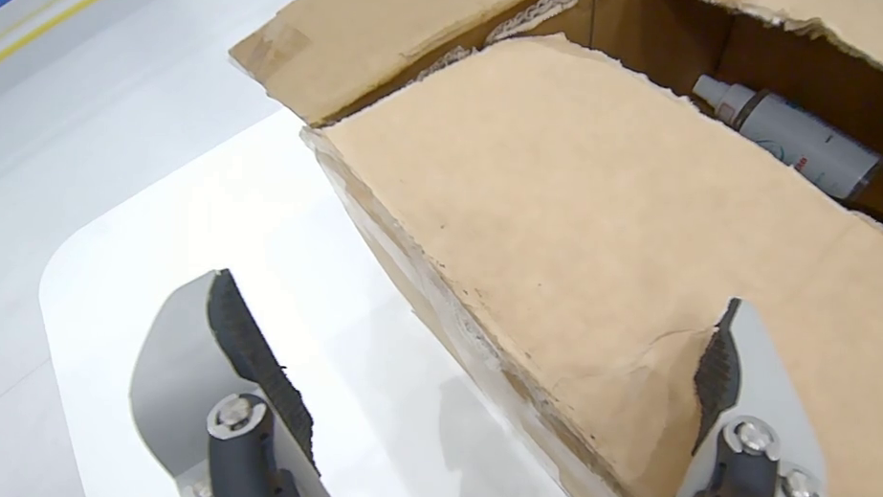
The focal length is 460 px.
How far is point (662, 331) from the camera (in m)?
0.132
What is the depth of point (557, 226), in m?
0.153
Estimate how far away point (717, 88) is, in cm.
31.5
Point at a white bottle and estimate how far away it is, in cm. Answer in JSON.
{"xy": [785, 139], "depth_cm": 28.5}
